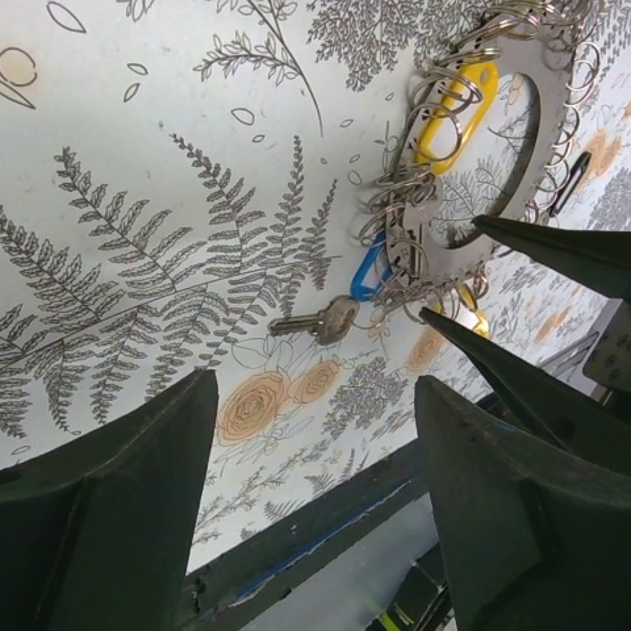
Give the straight-line distance between the bare key at pixel (x=330, y=325) and the tool tip.
I estimate 8.8 cm.
Left or right of the gripper: the yellow-tagged key at pixel (x=481, y=75)?
Right.
Work out how far the yellow-tagged key at pixel (x=481, y=75) is from the camera's viewpoint.
20.3 cm from the camera.
